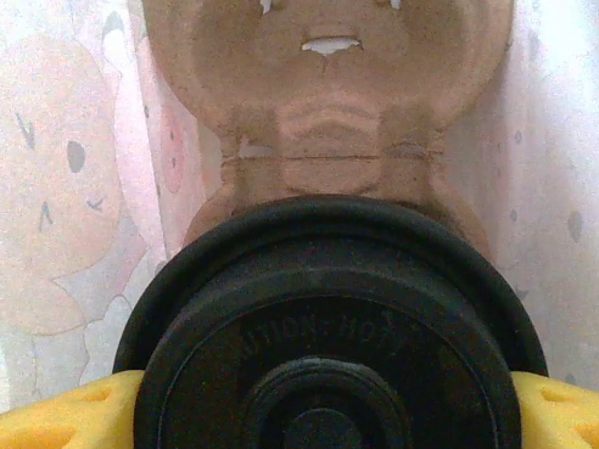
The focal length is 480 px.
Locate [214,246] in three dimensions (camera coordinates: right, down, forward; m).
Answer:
(-0.016, 0.004, 0.094)

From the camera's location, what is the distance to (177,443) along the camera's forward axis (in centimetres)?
8.5

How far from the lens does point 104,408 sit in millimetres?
78

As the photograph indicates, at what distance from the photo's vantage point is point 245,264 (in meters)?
0.088

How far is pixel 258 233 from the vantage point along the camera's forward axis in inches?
3.66

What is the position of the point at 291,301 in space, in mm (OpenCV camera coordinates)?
(-1, 12, 79)

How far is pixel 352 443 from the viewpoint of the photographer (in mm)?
84

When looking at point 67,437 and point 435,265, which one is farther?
point 435,265

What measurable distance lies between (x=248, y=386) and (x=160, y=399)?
0.015 m

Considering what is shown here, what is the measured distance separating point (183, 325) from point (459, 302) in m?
0.048

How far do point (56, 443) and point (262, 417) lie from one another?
32 millimetres

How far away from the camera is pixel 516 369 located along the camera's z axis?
3.83 inches

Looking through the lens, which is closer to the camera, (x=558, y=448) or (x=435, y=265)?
(x=558, y=448)

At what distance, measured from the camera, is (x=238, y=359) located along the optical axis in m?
0.082

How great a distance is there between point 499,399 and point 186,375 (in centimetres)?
5.3

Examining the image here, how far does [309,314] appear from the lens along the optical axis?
0.079 metres

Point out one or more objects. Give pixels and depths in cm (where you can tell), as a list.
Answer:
- cardboard carrier (324, 41)
- coffee cup (324, 323): 8.0 cm
